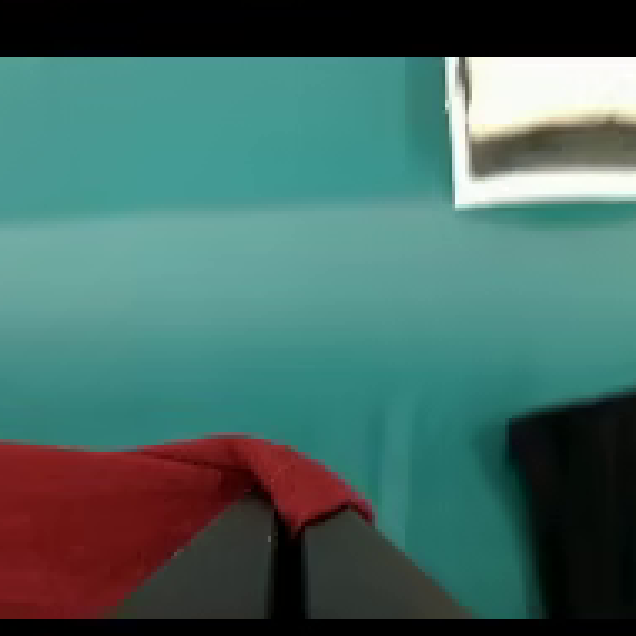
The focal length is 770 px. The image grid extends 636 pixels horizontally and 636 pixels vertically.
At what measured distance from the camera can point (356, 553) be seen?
0.121m

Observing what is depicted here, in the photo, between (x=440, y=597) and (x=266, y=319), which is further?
(x=266, y=319)

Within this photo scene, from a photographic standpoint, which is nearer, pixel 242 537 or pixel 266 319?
pixel 242 537

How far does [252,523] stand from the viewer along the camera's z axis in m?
0.134

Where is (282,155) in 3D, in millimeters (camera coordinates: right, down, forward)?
(-34, -154, 746)

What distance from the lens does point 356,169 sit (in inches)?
28.94

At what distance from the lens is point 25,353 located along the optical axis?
63.8 cm

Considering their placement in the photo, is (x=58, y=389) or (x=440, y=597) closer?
(x=440, y=597)

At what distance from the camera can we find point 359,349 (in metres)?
0.647

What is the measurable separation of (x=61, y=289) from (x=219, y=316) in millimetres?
144

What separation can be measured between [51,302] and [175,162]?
0.185 metres

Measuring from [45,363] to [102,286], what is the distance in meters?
0.087

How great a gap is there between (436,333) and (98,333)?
288 mm

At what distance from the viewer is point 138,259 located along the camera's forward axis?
68.8 centimetres

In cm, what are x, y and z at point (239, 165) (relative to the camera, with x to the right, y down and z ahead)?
(-7.5, -14.5, 74.0)

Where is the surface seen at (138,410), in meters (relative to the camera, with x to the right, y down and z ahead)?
(-0.147, 0.076, 0.619)

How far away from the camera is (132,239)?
697mm

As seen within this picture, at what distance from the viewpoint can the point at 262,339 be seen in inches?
25.69

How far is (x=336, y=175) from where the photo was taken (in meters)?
0.732

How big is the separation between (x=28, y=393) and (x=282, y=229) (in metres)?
0.267

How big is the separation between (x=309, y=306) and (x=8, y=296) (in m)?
0.268
